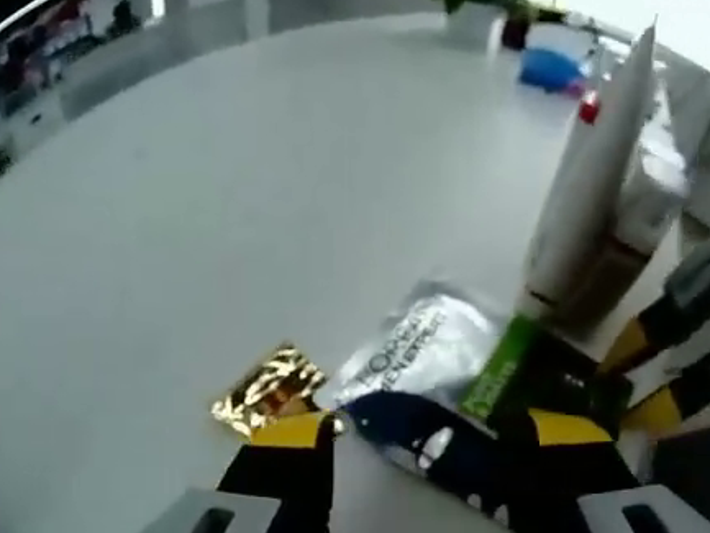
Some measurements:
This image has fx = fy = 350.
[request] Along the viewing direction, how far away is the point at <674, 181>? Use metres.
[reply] About 0.106 m.
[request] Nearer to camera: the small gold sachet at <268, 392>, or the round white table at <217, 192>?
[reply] Closer: the small gold sachet
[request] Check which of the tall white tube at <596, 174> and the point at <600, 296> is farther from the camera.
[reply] The point at <600, 296> is deeper.
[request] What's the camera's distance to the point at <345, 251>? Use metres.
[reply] 0.251 m, roughly.
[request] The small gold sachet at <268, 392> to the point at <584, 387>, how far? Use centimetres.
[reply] ~18.1 cm
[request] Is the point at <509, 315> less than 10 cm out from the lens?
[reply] no
